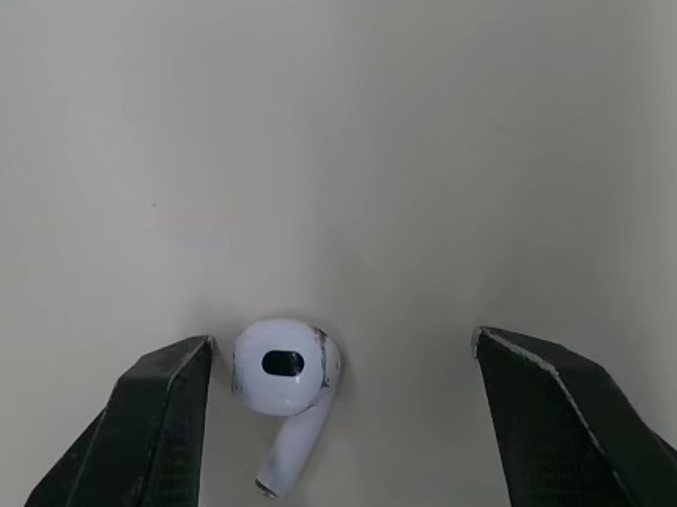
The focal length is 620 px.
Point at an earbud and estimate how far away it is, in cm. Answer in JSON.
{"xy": [285, 372], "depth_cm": 9.5}
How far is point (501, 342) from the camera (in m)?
0.089
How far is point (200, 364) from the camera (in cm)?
9.1
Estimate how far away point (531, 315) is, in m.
0.101
